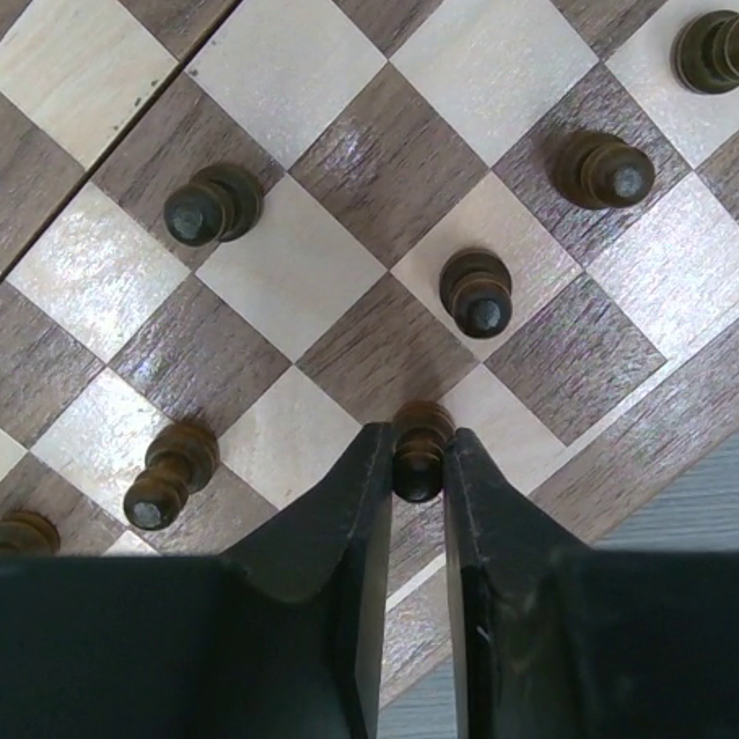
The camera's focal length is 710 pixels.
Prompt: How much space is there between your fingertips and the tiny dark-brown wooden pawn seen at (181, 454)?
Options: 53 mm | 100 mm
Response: 53 mm

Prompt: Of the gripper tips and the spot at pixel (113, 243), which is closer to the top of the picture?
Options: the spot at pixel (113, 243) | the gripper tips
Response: the spot at pixel (113, 243)

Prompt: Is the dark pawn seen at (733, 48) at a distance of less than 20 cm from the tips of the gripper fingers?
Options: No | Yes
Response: Yes

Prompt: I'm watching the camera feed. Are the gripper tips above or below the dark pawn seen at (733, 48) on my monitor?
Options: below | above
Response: below

